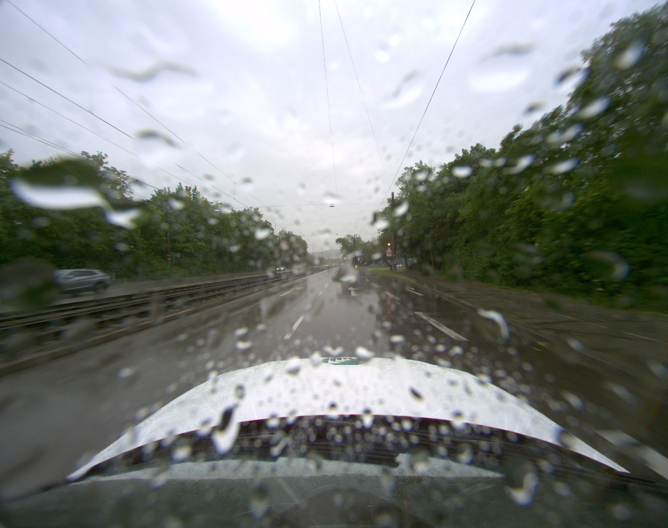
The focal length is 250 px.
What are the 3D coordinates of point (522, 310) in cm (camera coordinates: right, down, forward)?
(558, 143, 759)

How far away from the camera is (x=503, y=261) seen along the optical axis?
1291cm

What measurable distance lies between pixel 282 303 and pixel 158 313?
13.5ft

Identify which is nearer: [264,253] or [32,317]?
[32,317]

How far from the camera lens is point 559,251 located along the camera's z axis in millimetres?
8928

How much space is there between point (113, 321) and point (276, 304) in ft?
16.1

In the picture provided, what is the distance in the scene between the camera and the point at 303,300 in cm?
1083

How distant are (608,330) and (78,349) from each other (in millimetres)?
10300

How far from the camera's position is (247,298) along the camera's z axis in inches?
467

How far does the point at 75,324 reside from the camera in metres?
6.71

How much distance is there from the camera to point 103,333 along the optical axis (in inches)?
222

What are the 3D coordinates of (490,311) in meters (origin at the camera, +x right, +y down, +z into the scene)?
(4.54, 1.46, 7.48)

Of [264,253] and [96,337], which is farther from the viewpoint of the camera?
[264,253]

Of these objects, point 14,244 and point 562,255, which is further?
point 14,244

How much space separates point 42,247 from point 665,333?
34.3m

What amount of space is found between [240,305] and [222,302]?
33.8 inches

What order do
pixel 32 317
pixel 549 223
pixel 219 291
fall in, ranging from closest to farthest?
1. pixel 32 317
2. pixel 549 223
3. pixel 219 291

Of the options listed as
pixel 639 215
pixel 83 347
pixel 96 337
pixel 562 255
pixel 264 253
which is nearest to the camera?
pixel 83 347

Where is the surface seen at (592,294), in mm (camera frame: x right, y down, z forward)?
(8419, 1045, 8286)

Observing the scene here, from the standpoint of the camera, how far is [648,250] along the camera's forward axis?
6.49 m

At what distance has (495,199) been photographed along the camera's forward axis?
45.2 feet

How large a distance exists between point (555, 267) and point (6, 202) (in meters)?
35.1

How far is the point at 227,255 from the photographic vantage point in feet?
178
